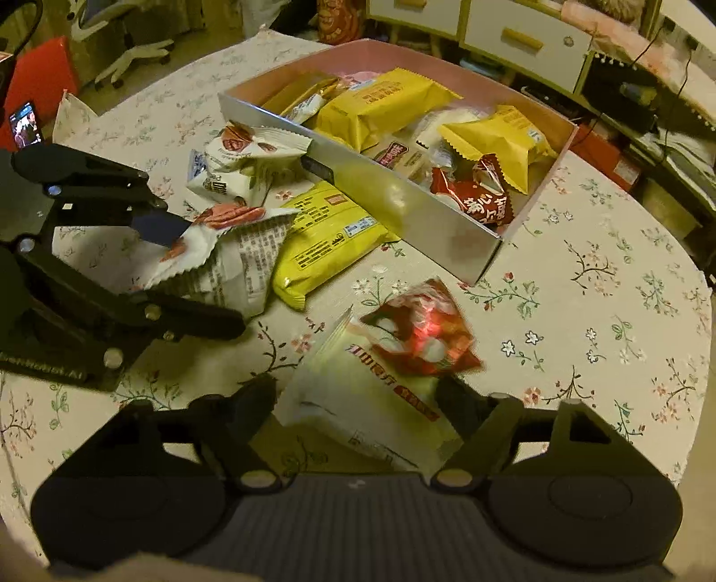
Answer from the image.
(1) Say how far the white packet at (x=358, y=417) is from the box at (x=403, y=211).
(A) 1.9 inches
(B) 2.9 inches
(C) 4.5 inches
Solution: (C) 4.5 inches
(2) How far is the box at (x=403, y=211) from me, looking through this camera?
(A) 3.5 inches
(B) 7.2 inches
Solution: (B) 7.2 inches
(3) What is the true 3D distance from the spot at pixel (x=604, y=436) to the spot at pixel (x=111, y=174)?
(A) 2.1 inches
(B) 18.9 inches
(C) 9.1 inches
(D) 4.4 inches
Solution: (C) 9.1 inches
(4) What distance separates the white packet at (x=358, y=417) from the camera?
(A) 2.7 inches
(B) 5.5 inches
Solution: (B) 5.5 inches
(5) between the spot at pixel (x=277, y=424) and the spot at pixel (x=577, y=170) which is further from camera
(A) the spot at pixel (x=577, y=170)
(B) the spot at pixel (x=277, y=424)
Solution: (A) the spot at pixel (x=577, y=170)
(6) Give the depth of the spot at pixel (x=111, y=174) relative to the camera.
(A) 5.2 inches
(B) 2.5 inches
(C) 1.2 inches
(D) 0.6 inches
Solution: (A) 5.2 inches
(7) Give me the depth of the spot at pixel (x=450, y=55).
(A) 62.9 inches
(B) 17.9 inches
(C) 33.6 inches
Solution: (C) 33.6 inches
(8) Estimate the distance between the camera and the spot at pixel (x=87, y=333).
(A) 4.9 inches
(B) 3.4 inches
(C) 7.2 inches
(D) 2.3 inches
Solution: (B) 3.4 inches
